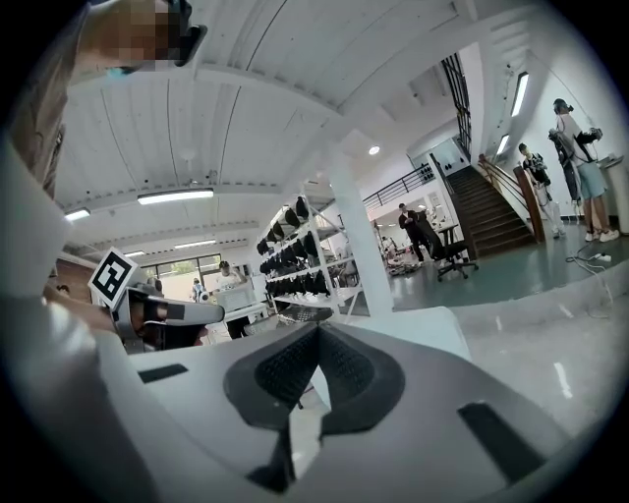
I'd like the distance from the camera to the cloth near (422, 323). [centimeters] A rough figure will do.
It's roughly 55 cm from the lens.
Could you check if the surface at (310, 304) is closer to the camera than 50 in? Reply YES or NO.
NO
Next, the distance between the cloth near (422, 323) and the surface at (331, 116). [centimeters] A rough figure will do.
221 cm
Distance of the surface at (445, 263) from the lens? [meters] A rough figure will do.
The camera is 2.40 m from the surface at (445, 263).
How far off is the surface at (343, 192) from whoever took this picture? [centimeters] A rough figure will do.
Approximately 175 cm.
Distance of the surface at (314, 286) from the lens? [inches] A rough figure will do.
Maybe 62 in.
